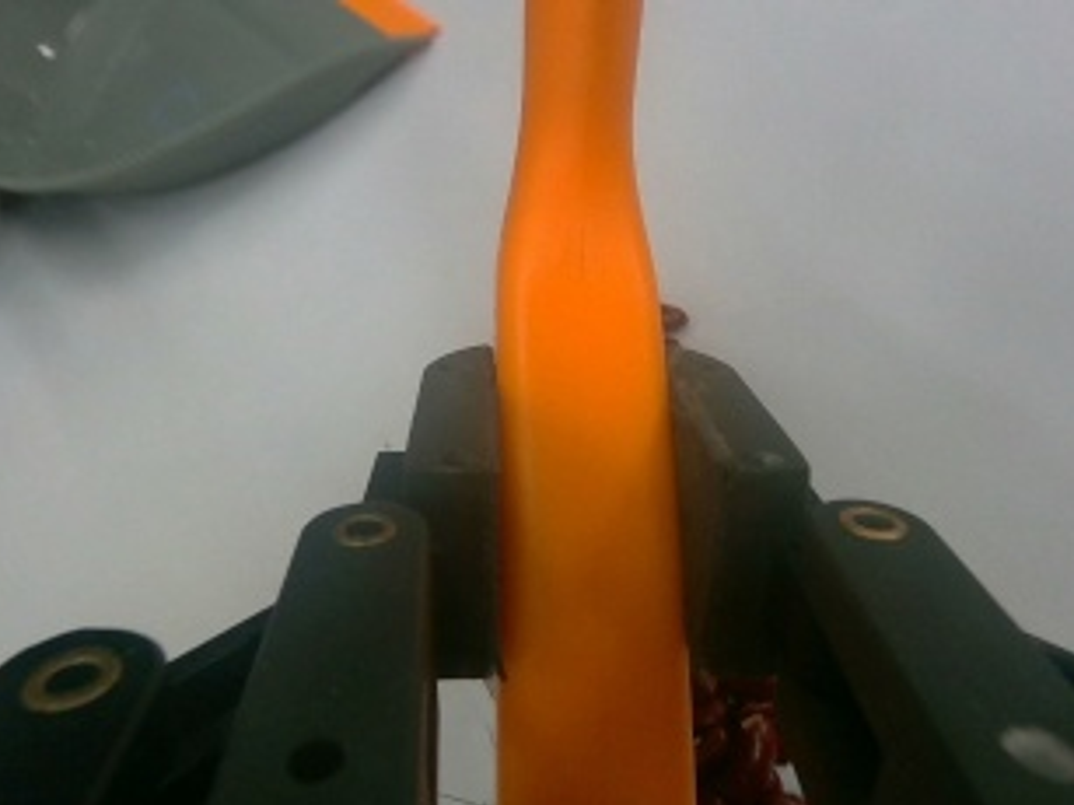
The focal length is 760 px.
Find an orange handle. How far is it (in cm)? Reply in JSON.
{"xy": [592, 701], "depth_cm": 8.4}
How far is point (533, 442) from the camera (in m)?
0.088
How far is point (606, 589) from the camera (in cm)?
8.6
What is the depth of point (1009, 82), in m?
0.193
